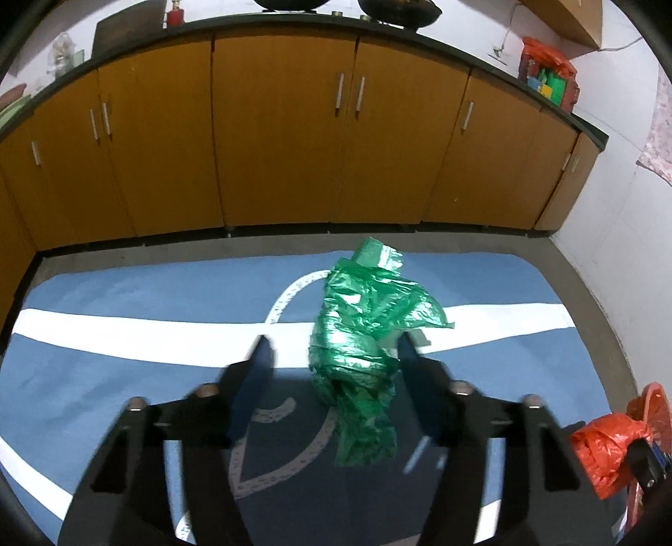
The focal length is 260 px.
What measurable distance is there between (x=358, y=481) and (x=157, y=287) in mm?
170

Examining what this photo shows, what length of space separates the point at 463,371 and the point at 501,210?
121.5cm

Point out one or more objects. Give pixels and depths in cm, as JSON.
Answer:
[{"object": "green bag", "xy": [361, 357], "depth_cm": 10.1}, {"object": "blue cloth", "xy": [126, 294], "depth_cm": 13.9}]

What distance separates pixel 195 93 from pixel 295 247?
25.02 inches

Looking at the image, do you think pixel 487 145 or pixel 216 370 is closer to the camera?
pixel 216 370

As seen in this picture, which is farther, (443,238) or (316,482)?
(443,238)

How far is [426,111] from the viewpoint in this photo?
2.179 ft

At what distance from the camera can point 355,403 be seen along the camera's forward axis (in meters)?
0.094

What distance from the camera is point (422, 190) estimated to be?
895 millimetres

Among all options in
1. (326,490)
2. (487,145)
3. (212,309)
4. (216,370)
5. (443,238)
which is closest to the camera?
(326,490)

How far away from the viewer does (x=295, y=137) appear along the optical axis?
2.219ft

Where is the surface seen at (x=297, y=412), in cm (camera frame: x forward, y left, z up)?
(11.4, 1.9, -6.9)

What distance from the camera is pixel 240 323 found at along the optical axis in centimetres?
14.3

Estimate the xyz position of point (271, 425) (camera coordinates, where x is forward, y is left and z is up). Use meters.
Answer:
(0.107, 0.031, -0.074)

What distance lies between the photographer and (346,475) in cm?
9.4

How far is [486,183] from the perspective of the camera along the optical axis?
0.906 m

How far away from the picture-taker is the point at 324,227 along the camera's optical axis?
3.247 feet

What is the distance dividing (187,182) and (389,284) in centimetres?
80.9
